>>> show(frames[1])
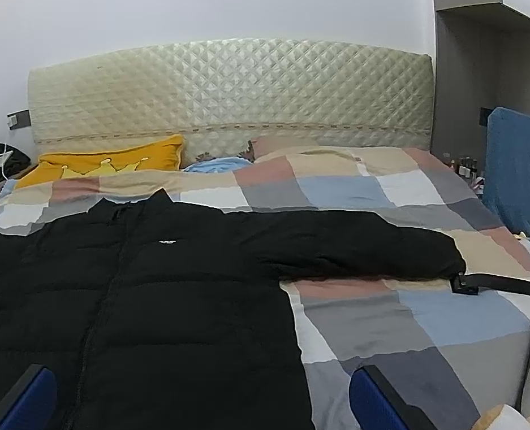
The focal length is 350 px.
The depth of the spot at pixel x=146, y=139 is 4.4 ft.
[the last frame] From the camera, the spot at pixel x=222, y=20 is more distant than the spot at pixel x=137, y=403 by 3.2 ft.
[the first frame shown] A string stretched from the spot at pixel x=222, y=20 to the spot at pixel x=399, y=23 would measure 2.6 ft.
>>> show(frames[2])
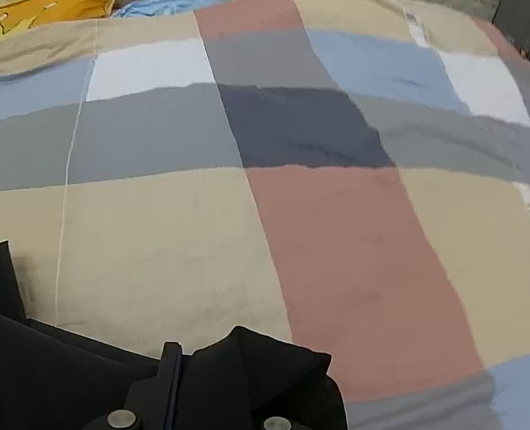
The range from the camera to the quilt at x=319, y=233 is 1.1 ft.
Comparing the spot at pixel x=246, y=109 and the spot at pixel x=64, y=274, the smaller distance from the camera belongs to the spot at pixel x=64, y=274.
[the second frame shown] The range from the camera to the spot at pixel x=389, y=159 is 1.3 ft.
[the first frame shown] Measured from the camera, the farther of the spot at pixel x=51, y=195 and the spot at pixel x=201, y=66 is the spot at pixel x=201, y=66.
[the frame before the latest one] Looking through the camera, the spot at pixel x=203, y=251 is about 2.1 ft away.
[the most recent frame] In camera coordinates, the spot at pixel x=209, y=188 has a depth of 1.1 ft.
